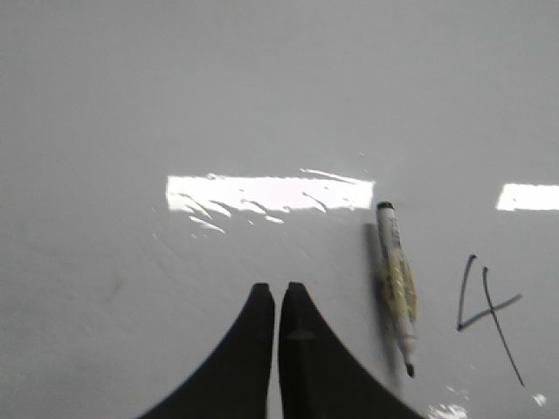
Tell me the distance from the viewpoint to the spot at (523, 64). No need to be exact.
52 centimeters
Tell me the distance from the viewpoint to the spot at (191, 363). No need to be exact.
27 centimeters
Tell me the distance from the viewpoint to the spot at (196, 171). No need to be exact.
33 centimeters
Tell me the distance from the viewpoint to the spot at (229, 41). No need to be exact.
40 centimeters
Tell me the distance from the viewpoint to the spot at (63, 297). No need to be exact.
26 centimeters
Tell me the distance from the viewpoint to the spot at (501, 195). No need to be exact.
41 centimeters
What depth does the camera see the spot at (260, 185) at? No need to be exact.
34 centimeters
